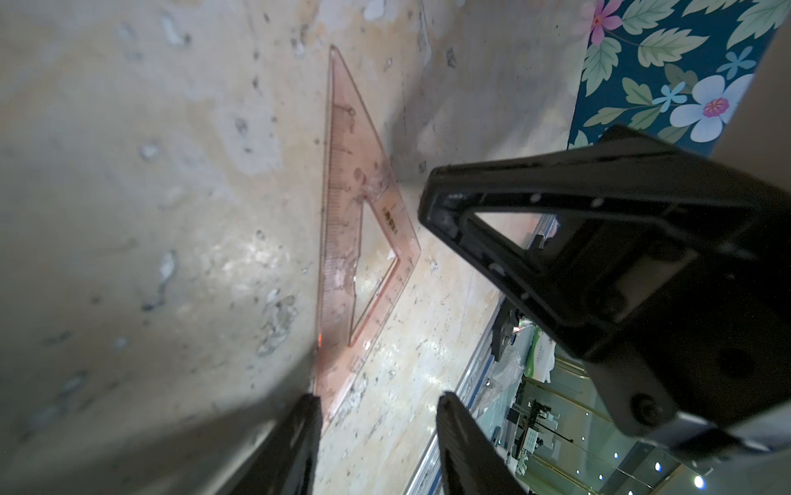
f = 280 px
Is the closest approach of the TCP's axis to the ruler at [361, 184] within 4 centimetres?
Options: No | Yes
No
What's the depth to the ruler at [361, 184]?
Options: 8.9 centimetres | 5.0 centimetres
8.9 centimetres
